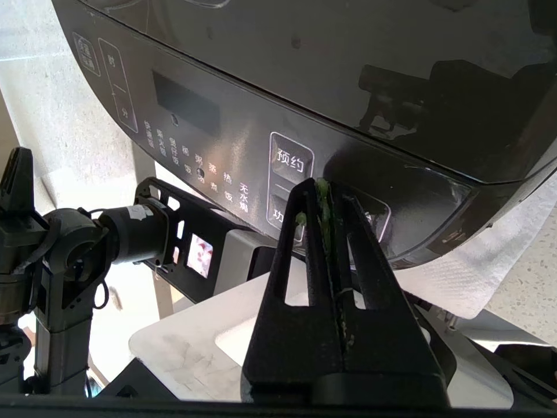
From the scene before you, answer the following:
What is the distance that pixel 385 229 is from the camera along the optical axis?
130 millimetres

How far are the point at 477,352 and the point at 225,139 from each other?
0.315 m

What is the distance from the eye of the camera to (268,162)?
0.159 m

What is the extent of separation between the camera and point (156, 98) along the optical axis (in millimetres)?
189

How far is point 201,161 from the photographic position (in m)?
0.192

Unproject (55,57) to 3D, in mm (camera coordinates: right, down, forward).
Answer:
(-292, -199, 493)

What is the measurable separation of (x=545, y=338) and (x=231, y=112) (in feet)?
1.023

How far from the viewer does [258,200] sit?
6.91 inches

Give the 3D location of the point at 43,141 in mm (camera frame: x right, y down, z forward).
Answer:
(-400, -114, 642)

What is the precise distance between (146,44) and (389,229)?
0.136 m

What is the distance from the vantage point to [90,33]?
19.5cm

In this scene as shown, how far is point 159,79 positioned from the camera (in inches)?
7.06

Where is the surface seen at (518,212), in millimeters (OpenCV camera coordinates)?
(171, 3, 261)

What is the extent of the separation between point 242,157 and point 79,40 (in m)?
0.122

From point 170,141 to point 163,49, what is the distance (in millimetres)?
50

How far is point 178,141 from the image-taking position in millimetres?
196

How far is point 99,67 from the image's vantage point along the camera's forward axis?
208 mm
